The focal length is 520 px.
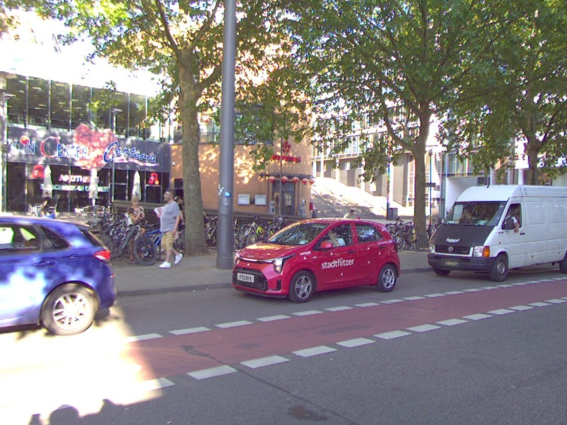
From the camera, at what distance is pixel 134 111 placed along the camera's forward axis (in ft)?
156

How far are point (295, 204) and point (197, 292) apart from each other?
35.0 meters

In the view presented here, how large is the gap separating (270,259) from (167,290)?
7.66 ft

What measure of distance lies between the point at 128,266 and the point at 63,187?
29915 mm

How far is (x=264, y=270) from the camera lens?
29.3 ft

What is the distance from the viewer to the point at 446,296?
32.2 ft

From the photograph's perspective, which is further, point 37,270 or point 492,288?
point 492,288

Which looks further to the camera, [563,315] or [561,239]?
[561,239]

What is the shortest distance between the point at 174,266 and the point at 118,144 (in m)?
31.6

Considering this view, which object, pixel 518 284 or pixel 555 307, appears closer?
pixel 555 307

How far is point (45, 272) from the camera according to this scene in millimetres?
6248

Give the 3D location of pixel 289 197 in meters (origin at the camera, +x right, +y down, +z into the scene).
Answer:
(0.54, -1.20, 44.43)

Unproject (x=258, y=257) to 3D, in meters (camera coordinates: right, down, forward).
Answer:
(-0.45, 0.77, 9.13)

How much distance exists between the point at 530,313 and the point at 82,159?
123 ft

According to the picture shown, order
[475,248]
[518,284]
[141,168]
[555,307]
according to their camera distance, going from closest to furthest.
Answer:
1. [555,307]
2. [518,284]
3. [475,248]
4. [141,168]

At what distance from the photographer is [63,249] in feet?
21.2

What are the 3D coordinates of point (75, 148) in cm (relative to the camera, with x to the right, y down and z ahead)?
(-1583, -465, 3941)

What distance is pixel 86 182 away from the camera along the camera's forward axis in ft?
131

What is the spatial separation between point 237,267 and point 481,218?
7.21 m

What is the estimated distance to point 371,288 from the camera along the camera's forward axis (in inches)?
423

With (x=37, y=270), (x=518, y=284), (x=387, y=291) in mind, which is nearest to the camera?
(x=37, y=270)

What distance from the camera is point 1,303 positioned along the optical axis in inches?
236

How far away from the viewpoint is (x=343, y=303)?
8.80m
